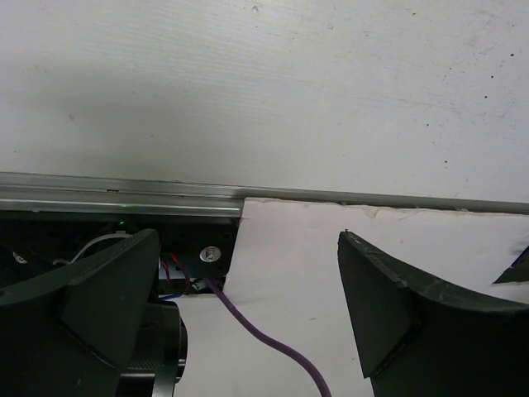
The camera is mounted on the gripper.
How far forward is the grey metal rail at column 116, row 198, measured from the fingertips along where the gripper points? Tell me briefly.
8.7 cm or so.

how far forward must the claw go to be level with the white sheet at column 331, row 273
Tell me briefly.
Around 9.2 cm to go.

to reach the white sheet at column 331, row 273 do the jaws go right? Return a boolean.
True

Please say if the grey metal rail at column 116, row 198 is on the left or right of the tool. Tell me briefly.
Easy: left.

